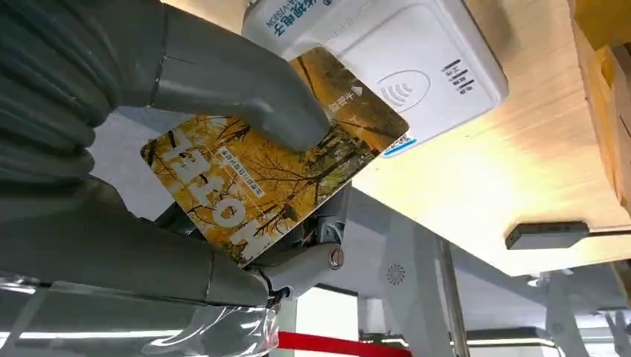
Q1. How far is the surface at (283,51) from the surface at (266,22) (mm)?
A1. 14

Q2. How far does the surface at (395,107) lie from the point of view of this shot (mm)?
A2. 172

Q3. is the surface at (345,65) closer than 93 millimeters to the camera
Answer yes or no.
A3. no

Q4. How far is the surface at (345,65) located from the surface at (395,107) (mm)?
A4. 39

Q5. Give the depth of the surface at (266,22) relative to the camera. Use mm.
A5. 135

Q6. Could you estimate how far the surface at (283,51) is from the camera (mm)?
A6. 142

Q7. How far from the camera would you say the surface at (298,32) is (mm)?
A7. 136

